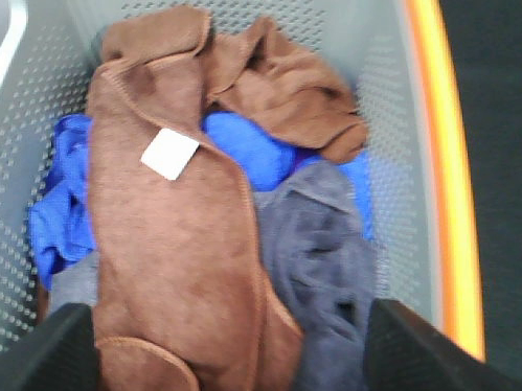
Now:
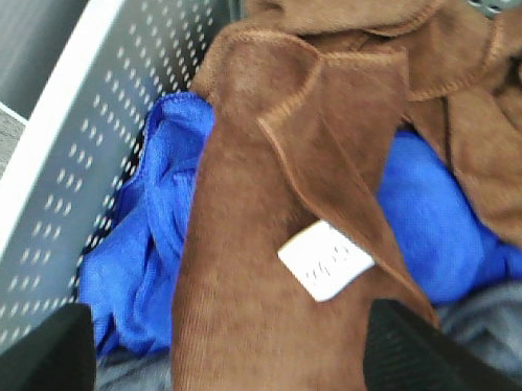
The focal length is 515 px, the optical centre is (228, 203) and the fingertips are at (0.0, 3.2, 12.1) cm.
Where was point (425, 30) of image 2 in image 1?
[212, 54]
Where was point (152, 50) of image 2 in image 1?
[43, 91]
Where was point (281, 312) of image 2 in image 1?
[152, 190]
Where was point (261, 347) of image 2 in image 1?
[144, 209]
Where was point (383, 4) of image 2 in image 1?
[175, 37]
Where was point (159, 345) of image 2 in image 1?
[90, 251]
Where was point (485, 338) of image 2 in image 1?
[293, 194]
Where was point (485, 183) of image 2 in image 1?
[265, 113]
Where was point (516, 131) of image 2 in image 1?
[272, 84]
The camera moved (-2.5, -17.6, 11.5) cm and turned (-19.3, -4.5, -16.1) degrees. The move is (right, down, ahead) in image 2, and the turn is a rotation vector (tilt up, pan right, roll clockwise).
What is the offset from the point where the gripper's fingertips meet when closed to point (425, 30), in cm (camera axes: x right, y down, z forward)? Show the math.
Same point in image 1: (212, 54)
Lens distortion: small
Corrected for the turn = (212, 54) rotated by (19.3, 4.5, 16.1) degrees = (330, -154)
Parallax in y = -154 - 30 = -184 px
Pixels from centre = -154 - 203 = -357 px
Depth = (focal length * move down - pixels from centre * move ahead) / parallax = (515 * (-17.6) - (-357) * 11.5) / (-184) = (-9064 - (-4105.5)) / (-184) = -4958.5 / (-184) = 26.9 cm
Right of the camera ≈ 10.2 cm
Down from the camera ≈ -8.9 cm
From the fingertips = (right, down, depth) - fingertips = (10.2, -8.9, 26.9) - (0.0, 3.2, 12.1) = (10.2, -12.1, 14.8) cm
Would the fingertips close on that exact spot? no
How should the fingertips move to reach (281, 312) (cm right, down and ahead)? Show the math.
Same point in image 1: (152, 190)
Lens distortion: small
Corrected for the turn = (152, 190) rotated by (19.3, 4.5, 16.1) degrees = (221, -6)
Parallax in y = -6 - 312 = -318 px
Pixels from centre = -6 - 203 = -209 px
Depth = (focal length * move down - pixels from centre * move ahead) / parallax = (515 * (-17.6) - (-209) * 11.5) / (-318) = (-9064 - (-2403.5)) / (-318) = -6660.5 / (-318) = 20.9 cm
Right of the camera = (x - centre x) * depth / focal length = (281 - 228) * 20.9 / 515 = 2.2 cm
Down from the camera = (y - centre y) * depth / focal length = (312 - 203) * 20.9 / 515 = 4.4 cm
From the fingertips = (right, down, depth) - fingertips = (2.2, 4.4, 20.9) - (0.0, 3.2, 12.1) = (2.2, 1.2, 8.8) cm
Would the fingertips close on that exact spot? no
